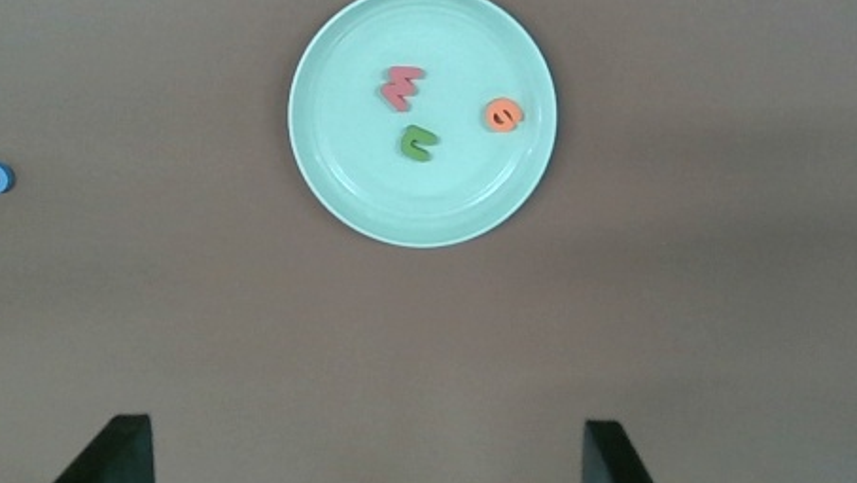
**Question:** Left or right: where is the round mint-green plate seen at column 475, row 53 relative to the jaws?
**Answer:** right

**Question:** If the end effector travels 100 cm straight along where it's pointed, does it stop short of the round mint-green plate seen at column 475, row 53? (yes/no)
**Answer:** no

